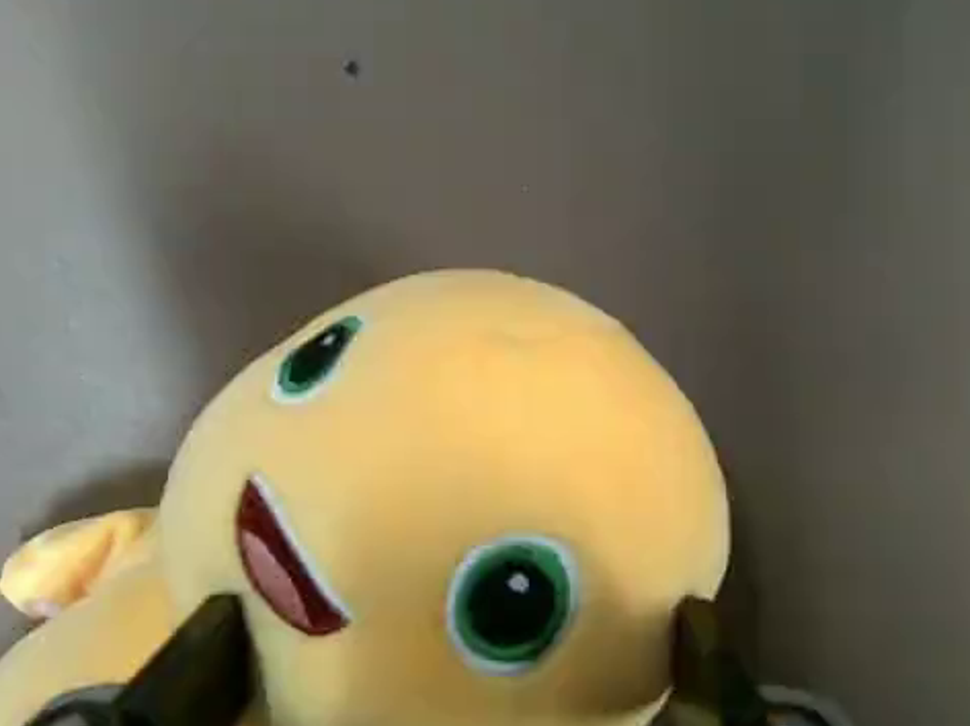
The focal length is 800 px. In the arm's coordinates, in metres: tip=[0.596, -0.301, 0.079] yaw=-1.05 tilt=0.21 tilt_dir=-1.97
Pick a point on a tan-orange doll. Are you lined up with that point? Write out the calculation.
Tan-orange doll: at (456, 501)
Where the gripper would land: (466, 618)
Offset right in the picture ≈ -0.002 m
Offset up in the picture ≈ 0.038 m
Picture right, in the arm's axes = (cos(yaw), sin(yaw)) = (cos(-1.05), sin(-1.05)) = (0.498, -0.867)
Picture up, in the arm's axes = (-sin(yaw), cos(yaw)) = (0.867, 0.498)
Move = offset right × picture right + offset up × picture up = -0.002 × (0.498, -0.867) + 0.038 × (0.867, 0.498) = (0.032, 0.021) m
New position = tip + move = (0.596, -0.301) + (0.032, 0.021) = (0.628, -0.280) m
Distance to move = √(0.032² + 0.021²) = 0.038 m
Lined up (within 0.02 m)? 0.038 ≥ 0.02, so no
